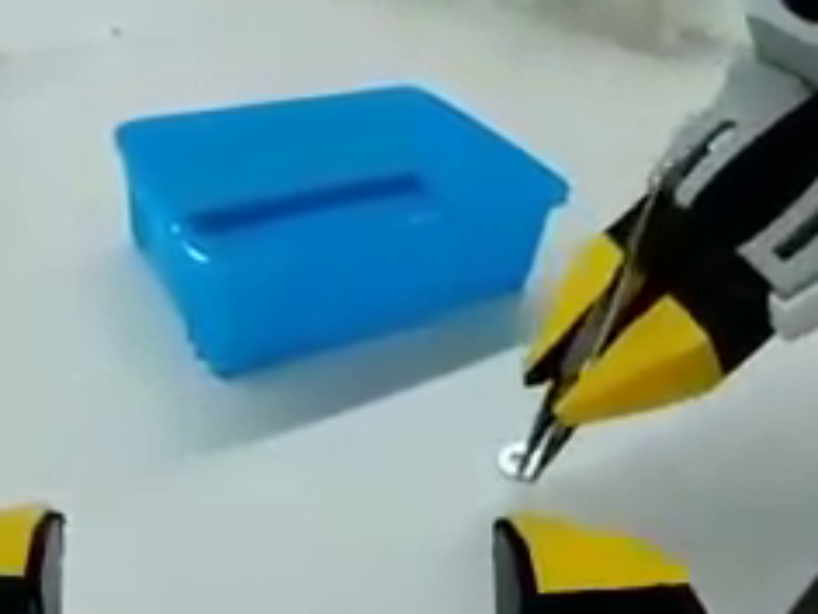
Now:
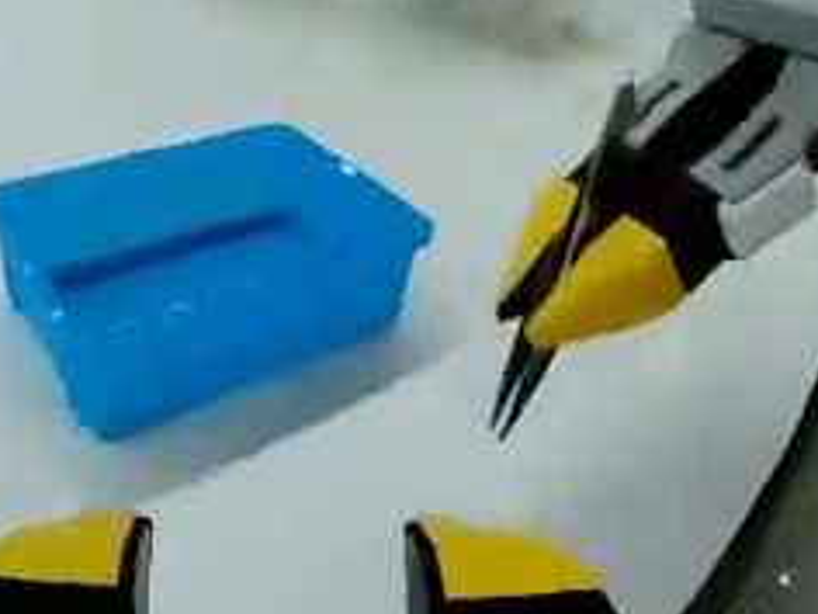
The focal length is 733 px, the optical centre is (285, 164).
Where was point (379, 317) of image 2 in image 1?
[510, 277]
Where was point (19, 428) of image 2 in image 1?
[134, 362]
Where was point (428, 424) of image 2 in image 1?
hidden
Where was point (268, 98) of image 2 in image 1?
[397, 76]
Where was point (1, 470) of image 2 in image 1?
[112, 401]
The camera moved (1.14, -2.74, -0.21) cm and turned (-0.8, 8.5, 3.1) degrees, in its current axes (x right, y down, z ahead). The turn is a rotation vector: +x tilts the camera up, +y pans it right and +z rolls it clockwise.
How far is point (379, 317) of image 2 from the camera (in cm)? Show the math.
Match in image 1: (510, 277)
Lens distortion: too large to triangulate
Depth ≈ 32.7 cm
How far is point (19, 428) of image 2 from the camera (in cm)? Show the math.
Match in image 1: (134, 362)
Lens distortion: too large to triangulate
Depth ≈ 25.8 cm
